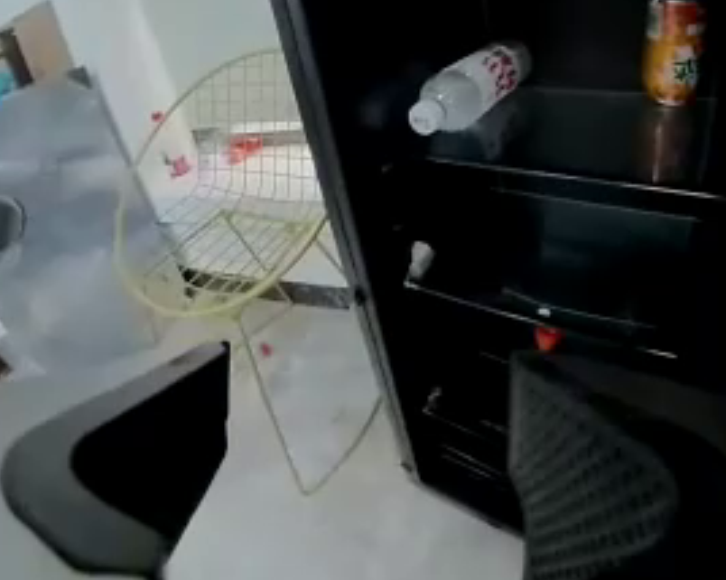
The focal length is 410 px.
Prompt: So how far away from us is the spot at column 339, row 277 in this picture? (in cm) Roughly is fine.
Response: Looks like 114 centimetres.

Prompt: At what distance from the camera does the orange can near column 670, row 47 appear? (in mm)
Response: Approximately 299 millimetres.

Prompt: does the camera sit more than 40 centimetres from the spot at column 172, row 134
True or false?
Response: true

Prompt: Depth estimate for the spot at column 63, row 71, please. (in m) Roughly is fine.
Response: Approximately 0.87 metres.

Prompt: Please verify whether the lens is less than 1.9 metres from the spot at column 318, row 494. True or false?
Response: true

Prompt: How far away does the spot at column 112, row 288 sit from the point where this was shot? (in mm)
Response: Close to 1085 millimetres.

